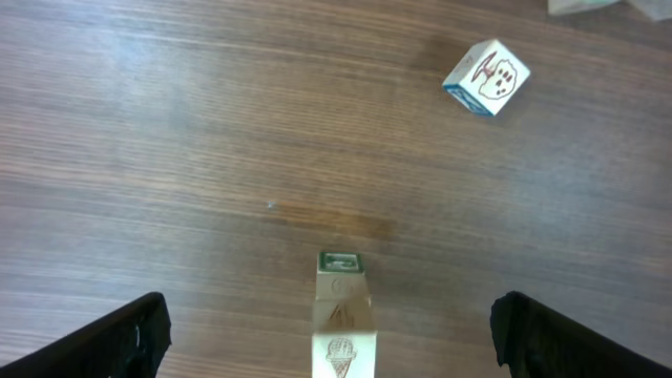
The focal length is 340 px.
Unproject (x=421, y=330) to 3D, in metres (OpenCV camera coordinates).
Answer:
(0.066, 0.109, 0.265)

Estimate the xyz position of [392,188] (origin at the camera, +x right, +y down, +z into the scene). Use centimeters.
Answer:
(3.8, -0.1, 23.3)

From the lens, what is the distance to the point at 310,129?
8.73 inches

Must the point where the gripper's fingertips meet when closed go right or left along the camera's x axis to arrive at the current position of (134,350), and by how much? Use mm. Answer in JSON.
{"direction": "left", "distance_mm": 47}

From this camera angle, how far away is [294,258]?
0.24 meters

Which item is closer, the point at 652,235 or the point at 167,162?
the point at 167,162

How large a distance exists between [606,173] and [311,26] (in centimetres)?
22.3

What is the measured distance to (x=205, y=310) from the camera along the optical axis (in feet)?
0.83

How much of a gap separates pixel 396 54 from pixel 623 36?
14.3 cm

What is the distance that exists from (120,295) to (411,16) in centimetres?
27.8

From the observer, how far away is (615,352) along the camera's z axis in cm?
6.1

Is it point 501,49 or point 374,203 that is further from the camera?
point 374,203

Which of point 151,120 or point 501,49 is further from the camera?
point 151,120

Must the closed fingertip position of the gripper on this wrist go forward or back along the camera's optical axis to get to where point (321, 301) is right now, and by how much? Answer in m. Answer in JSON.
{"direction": "forward", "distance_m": 0.088}

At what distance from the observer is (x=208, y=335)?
0.26m

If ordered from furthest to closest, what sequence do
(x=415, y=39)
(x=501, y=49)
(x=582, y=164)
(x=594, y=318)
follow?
(x=594, y=318)
(x=582, y=164)
(x=415, y=39)
(x=501, y=49)

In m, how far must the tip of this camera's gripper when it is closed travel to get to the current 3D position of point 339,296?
0.10

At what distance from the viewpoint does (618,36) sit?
0.693ft

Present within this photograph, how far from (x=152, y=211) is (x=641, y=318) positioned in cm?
37.9

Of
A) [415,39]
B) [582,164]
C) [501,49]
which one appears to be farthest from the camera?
[582,164]

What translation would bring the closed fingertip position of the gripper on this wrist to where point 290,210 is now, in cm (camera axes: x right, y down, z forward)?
(-3.1, -2.0, 14.1)

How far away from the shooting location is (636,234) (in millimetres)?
248

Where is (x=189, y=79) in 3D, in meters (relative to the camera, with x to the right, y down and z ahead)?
(-0.092, -0.069, 0.212)

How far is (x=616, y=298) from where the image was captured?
0.26 m

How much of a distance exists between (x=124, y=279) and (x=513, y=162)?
288 mm

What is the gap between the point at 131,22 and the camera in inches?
7.96

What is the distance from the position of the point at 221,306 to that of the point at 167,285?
42 mm
